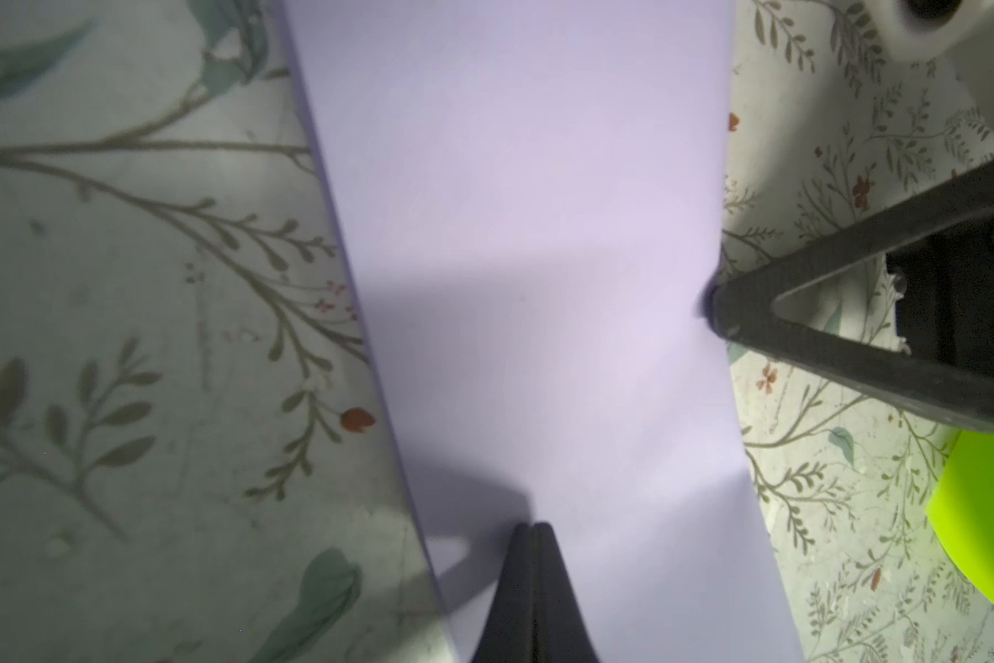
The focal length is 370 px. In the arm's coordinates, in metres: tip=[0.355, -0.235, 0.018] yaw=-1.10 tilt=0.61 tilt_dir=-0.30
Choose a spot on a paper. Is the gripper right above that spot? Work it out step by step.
Paper: at (517, 130)
Spot straight below the gripper: (524, 533)
Offset right in the picture ≈ -0.008 m
Offset up in the picture ≈ 0.090 m
Picture right, in the arm's axes = (cos(yaw), sin(yaw)) = (cos(-1.10), sin(-1.10)) = (0.454, -0.891)
Picture up, in the arm's axes = (-sin(yaw), cos(yaw)) = (0.891, 0.454)
Move = offset right * picture right + offset up * picture up = -0.008 * (0.454, -0.891) + 0.090 * (0.891, 0.454) = (0.077, 0.048) m
Target = tip + move = (0.355, -0.235) + (0.077, 0.048) = (0.432, -0.187) m
Distance to move = sqrt(0.077^2 + 0.048^2) = 0.091 m
Lined up (within 0.02 m)? 0.091 >= 0.02, so no
